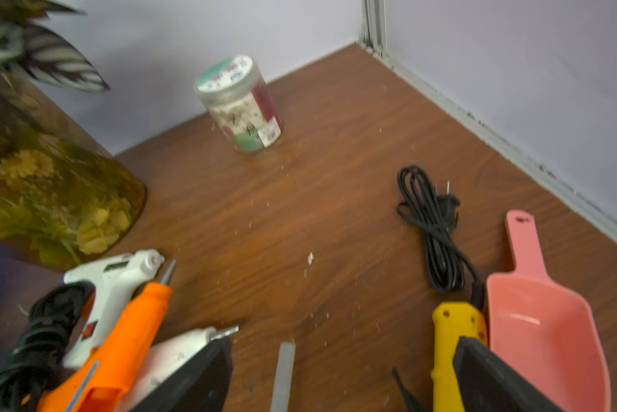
### If this photo were flipped horizontally, which side of the small jar at [232, 93] would the white glue gun at [115, 274] appear on, right or left?
Right.

### If this photo were converted to a disparity image with closer points shown lighter, which would be darker, the small jar at [232, 93] or the orange gun at [79, 406]?
The small jar.

### If the photo were rotated 180 degrees, which side of the white glue gun at [115, 274] would the small jar at [232, 93] be on, left or right?
Left.

### For someone looking through this camera's viewfinder, is the orange gun at [79, 406] on their right or left?
Left.

### If a photographer sorted just the orange gun at [79, 406] and the white glue gun at [115, 274] into near and far layers, would the white glue gun at [115, 274] go in the foreground or the background?
The background.

